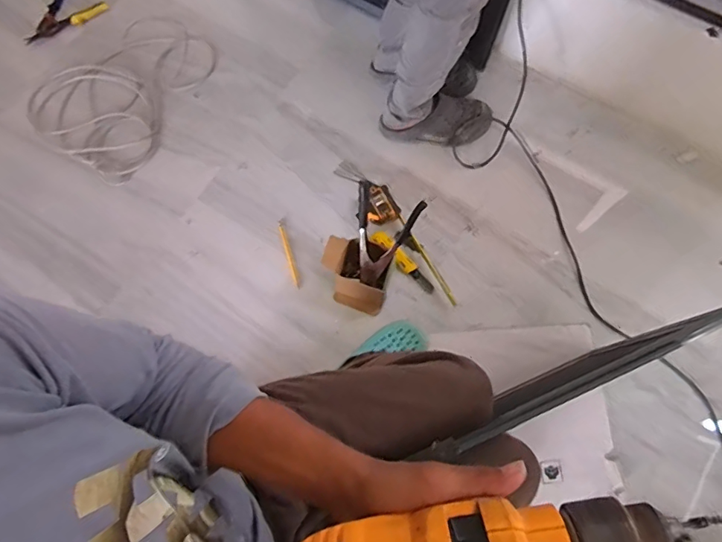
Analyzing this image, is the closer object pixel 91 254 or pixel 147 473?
pixel 147 473

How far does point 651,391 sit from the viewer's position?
102.3cm

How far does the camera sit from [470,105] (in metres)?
1.193

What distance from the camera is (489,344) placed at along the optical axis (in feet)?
3.616

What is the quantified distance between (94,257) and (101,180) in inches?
8.60

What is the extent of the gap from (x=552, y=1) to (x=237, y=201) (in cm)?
89.2

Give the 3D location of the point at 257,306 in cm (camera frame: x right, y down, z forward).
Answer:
(-24.6, 8.4, 113.9)

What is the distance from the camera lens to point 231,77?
53.11 inches

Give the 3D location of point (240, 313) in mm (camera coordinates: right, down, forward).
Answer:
(-286, 99, 1137)

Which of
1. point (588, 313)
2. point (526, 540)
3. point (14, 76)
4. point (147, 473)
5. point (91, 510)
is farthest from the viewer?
point (14, 76)

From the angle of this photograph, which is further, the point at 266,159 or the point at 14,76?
the point at 14,76

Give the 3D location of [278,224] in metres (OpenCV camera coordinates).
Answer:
(-0.208, -0.116, 1.203)

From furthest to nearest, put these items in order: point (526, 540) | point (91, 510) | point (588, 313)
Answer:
point (588, 313) → point (526, 540) → point (91, 510)

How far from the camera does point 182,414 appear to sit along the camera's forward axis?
372 mm

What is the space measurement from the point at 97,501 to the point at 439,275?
980 mm

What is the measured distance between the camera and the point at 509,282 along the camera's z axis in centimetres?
114.4

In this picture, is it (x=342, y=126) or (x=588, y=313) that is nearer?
(x=588, y=313)

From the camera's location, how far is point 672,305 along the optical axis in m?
1.143

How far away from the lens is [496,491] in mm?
300

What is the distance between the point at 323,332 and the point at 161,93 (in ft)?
2.655

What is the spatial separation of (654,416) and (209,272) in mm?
1035

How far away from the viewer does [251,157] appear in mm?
1252

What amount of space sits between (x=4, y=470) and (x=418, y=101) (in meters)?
1.054
